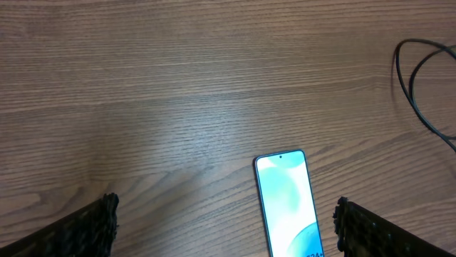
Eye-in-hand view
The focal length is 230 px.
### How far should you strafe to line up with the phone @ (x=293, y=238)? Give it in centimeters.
Maybe 8.7 cm to the right.

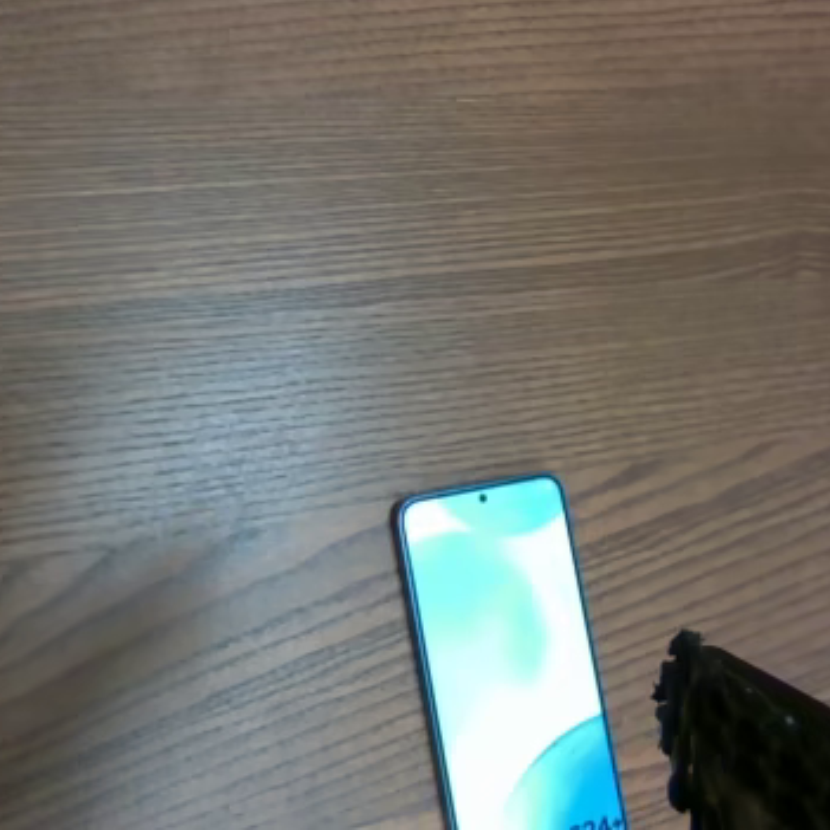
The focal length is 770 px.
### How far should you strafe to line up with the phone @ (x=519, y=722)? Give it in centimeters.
Maybe 8.5 cm to the right.

